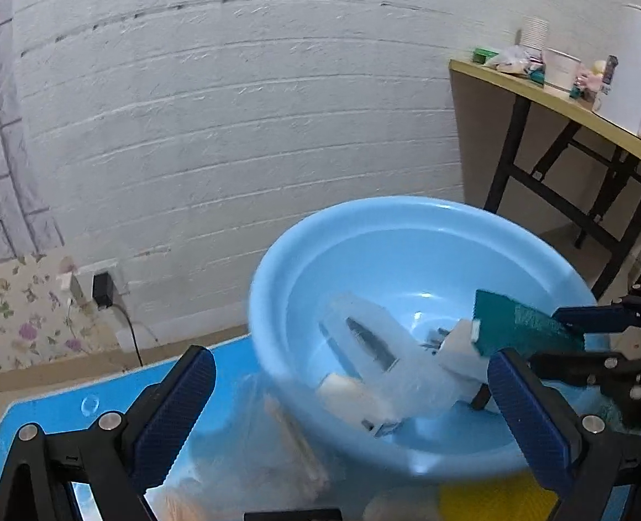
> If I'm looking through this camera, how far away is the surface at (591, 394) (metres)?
0.138
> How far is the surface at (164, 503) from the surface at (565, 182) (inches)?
58.3
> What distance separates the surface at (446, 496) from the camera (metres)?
0.141
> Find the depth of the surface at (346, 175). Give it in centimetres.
73.8
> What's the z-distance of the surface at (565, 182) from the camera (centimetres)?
106.6
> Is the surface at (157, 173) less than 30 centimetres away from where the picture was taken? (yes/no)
no
